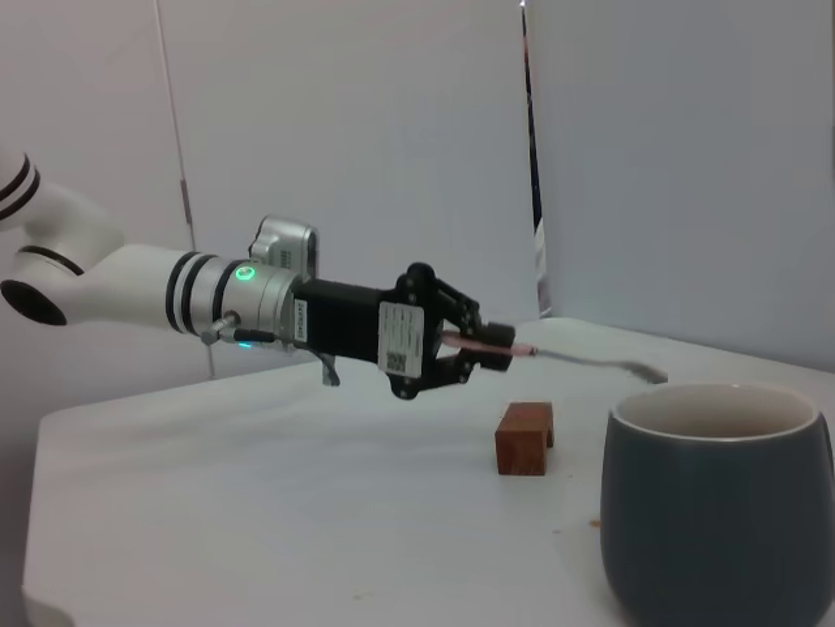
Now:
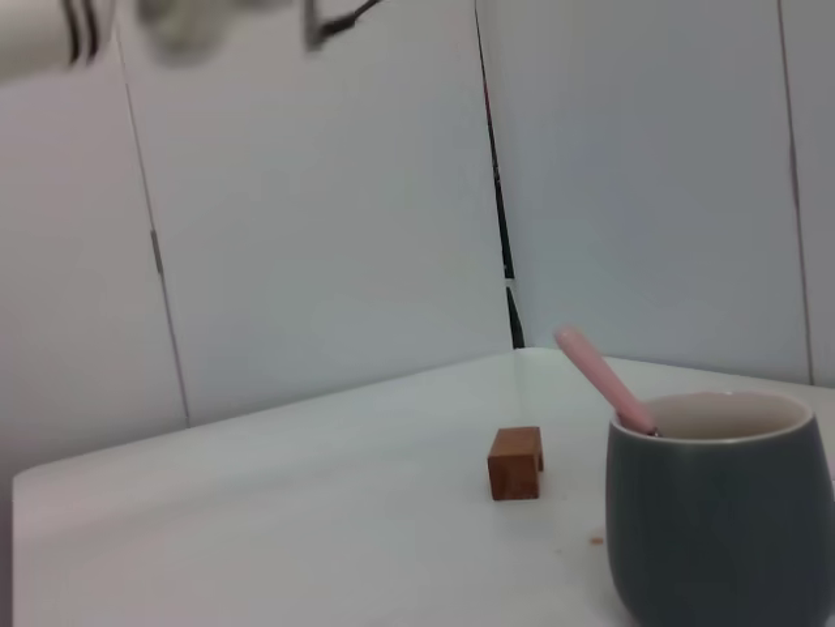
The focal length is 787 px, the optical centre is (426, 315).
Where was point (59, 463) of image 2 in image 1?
[83, 405]
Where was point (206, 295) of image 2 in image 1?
[233, 249]
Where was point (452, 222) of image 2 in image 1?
[484, 186]
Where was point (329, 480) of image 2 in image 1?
[340, 441]
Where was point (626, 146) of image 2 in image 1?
[667, 117]
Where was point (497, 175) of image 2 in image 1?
[534, 140]
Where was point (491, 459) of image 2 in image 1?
[498, 433]
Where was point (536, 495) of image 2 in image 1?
[543, 472]
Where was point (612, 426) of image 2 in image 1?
[612, 416]
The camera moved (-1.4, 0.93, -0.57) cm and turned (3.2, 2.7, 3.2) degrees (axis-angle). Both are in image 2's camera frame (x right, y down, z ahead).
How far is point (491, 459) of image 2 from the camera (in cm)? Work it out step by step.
Same point in image 1: (498, 433)
Lens distortion: small
Corrected for the turn = (498, 433) rotated by (-3.2, -2.7, -3.2) degrees = (469, 475)
Shift in x = 469 − 491 = -22 px
Pixels from centre = 469 − 426 = 43 px
Depth = (focal length × move right − pixels from centre × move ahead) / shift = (787 × (-1.4) − 43 × (-0.57)) / (-22) = (-1101.8 − (-24.51)) / (-22) = -1077.29 / (-22) = 49.0 cm
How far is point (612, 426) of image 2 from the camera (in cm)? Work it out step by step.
Same point in image 1: (612, 416)
Lens distortion: small
Corrected for the turn = (612, 416) rotated by (-3.2, -2.7, -3.2) degrees = (581, 450)
Shift in x = 581 − 612 = -31 px
Pixels from centre = 581 − 426 = 155 px
Depth = (focal length × move right − pixels from centre × move ahead) / shift = (787 × (-1.4) − 155 × (-0.57)) / (-31) = (-1101.8 − (-88.35)) / (-31) = -1013.45 / (-31) = 32.7 cm
